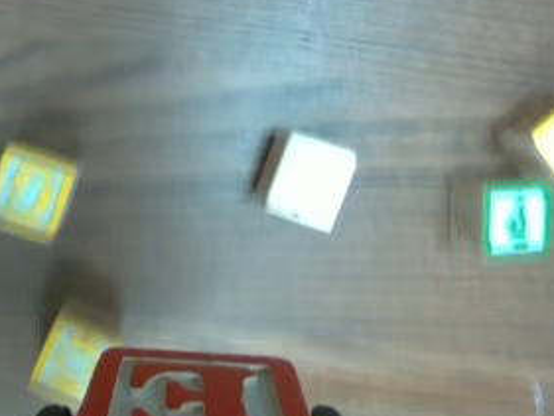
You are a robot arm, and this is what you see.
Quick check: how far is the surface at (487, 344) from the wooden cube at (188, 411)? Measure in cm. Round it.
27 centimeters
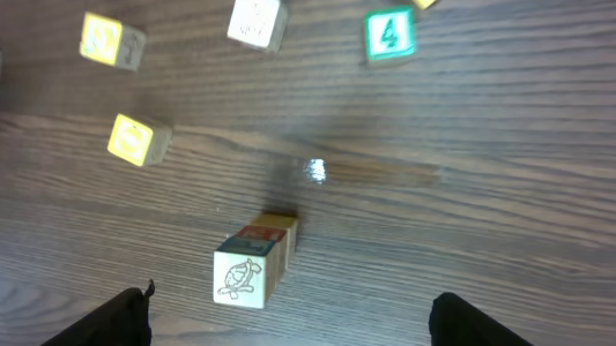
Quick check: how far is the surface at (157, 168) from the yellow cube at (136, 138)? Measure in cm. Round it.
4 centimeters
